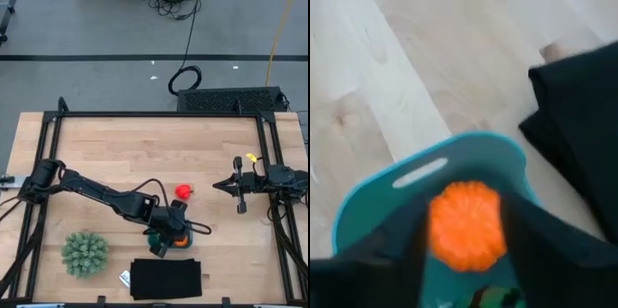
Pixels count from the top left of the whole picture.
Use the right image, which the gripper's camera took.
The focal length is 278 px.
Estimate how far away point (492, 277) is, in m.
0.163
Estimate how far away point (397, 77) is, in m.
0.231
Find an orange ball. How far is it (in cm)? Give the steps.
Position in the image: (467, 224)
Endpoints: (467, 181), (467, 271)
Apparent size = 271 - 181 = 90 px
True size ≈ 4.7 cm
Depth = focal length × true size / apparent size = 278 × 4.7 / 90 = 14.5 cm
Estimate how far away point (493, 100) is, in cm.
21.2
